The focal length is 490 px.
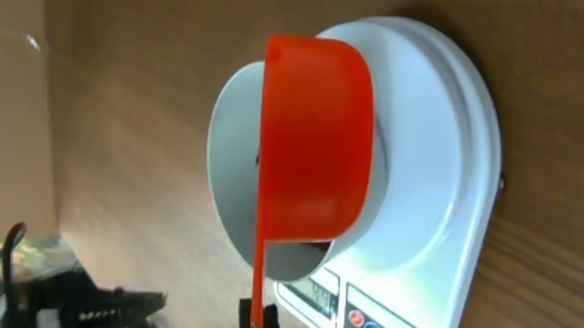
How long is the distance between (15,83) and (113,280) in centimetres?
42.6

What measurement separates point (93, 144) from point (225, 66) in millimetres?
405

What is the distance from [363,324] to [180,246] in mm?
298

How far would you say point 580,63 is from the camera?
0.22 m

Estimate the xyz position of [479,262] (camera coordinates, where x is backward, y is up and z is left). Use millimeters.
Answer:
(-266, -54, -102)

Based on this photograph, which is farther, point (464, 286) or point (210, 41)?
point (210, 41)

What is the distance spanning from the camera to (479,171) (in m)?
0.23

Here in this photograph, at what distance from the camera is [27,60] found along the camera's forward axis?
2.921ft

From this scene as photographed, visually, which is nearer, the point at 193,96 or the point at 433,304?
the point at 433,304

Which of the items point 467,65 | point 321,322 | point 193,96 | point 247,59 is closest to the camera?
point 467,65

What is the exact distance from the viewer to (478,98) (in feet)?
0.77

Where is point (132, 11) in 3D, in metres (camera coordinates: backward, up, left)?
(-0.580, 0.182, 0.190)

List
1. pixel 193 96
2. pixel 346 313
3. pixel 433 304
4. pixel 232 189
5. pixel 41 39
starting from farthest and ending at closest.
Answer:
1. pixel 41 39
2. pixel 193 96
3. pixel 346 313
4. pixel 232 189
5. pixel 433 304

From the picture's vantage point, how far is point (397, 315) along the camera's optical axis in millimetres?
287

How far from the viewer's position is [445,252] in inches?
9.98

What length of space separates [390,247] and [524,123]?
0.298ft

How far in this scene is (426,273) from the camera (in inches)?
10.40

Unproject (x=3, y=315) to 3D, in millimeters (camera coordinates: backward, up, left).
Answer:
(-221, -72, 137)

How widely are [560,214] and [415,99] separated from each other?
0.285 ft

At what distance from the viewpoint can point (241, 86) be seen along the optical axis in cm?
28.1

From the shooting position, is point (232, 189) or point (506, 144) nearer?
point (506, 144)

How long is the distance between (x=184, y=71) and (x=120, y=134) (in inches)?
8.21

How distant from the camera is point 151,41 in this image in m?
0.55
